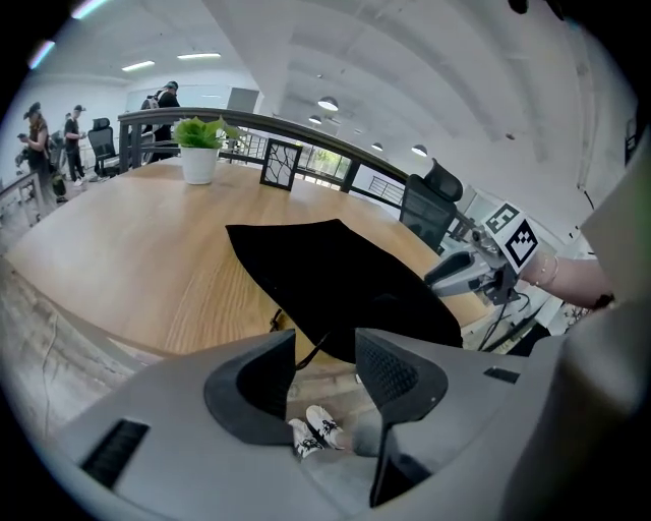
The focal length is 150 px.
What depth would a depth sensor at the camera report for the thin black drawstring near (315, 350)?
~0.132 m.

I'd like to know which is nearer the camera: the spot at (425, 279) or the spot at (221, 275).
The spot at (221, 275).

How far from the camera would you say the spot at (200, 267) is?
~0.153 m.

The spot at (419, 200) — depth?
~0.765 m.

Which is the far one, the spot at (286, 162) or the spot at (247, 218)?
The spot at (286, 162).

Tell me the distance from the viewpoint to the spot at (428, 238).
~0.896 m.

